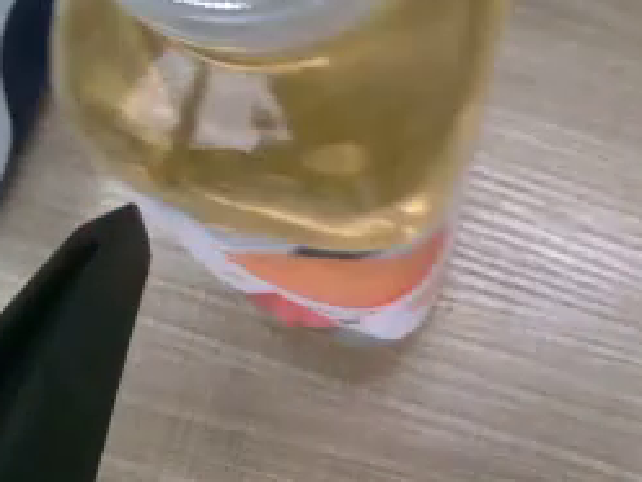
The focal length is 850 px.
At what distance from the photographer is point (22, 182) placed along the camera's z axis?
10.64 inches

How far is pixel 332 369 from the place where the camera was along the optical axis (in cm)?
25.0

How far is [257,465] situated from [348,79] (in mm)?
163

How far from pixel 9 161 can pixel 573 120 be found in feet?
0.577

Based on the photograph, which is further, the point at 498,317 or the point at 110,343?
the point at 498,317

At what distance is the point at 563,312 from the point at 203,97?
16.8 cm

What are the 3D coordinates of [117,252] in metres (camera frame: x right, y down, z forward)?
(-0.026, 0.002, 0.113)

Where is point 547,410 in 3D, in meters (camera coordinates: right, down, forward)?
(0.068, 0.050, 0.242)

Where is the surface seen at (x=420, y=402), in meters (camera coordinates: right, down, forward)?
(0.030, 0.048, 0.246)

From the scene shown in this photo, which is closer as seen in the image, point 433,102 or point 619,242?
point 433,102

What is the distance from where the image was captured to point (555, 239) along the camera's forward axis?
0.837ft

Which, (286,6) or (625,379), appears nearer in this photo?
(286,6)

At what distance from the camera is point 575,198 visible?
258 mm

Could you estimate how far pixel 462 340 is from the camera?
24.9 cm

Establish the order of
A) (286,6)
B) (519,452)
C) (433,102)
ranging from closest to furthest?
(286,6)
(433,102)
(519,452)

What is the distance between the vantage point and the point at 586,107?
0.265m

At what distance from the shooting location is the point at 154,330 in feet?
0.844

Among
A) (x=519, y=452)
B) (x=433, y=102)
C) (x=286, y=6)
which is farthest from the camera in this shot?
(x=519, y=452)

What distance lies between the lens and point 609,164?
0.852 feet

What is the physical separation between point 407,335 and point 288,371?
3.7 centimetres

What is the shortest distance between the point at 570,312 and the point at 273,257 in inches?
5.56

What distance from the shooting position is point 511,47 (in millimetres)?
273
